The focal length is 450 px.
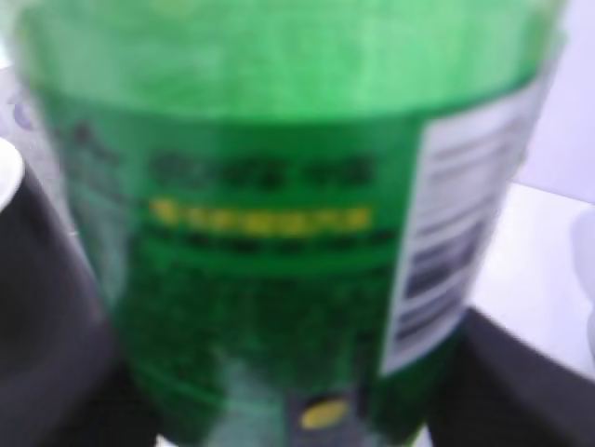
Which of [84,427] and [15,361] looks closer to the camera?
[84,427]

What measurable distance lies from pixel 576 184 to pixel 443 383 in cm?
24.1

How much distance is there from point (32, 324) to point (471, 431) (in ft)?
0.46

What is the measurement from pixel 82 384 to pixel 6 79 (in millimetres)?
183

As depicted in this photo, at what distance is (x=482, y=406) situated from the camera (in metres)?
0.06

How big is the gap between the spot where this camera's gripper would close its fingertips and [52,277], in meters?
0.09

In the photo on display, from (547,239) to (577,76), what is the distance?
0.284 ft

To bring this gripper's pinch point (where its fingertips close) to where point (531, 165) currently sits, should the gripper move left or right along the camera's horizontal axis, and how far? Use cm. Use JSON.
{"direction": "right", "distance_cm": 14.0}

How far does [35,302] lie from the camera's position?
0.490 ft

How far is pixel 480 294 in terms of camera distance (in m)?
0.21

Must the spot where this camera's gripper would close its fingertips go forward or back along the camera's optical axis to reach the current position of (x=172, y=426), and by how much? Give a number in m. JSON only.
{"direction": "back", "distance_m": 0.051}

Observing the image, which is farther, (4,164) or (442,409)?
(4,164)

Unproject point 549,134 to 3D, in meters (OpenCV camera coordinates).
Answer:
(0.142, -0.041, 0.261)

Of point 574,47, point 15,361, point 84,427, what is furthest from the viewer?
point 574,47

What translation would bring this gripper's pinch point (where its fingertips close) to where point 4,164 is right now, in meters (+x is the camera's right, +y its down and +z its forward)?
(-0.101, -0.040, 0.038)

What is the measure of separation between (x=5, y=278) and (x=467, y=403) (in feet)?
0.44

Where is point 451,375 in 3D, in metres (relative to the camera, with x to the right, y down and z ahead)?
(0.024, 0.027, 0.073)

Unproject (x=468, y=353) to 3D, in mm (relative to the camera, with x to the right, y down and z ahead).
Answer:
(29, 25, 79)

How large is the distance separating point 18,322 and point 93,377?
0.09m

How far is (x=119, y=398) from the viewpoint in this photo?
6.6 cm

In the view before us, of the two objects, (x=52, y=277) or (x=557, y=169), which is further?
(x=557, y=169)

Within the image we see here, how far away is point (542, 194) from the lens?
0.28 meters

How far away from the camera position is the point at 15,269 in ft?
0.46

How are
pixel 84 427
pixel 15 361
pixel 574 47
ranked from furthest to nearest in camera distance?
pixel 574 47
pixel 15 361
pixel 84 427

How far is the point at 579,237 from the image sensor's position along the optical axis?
24.1 cm

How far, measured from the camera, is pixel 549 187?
0.901 feet

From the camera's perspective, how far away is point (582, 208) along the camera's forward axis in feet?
0.86
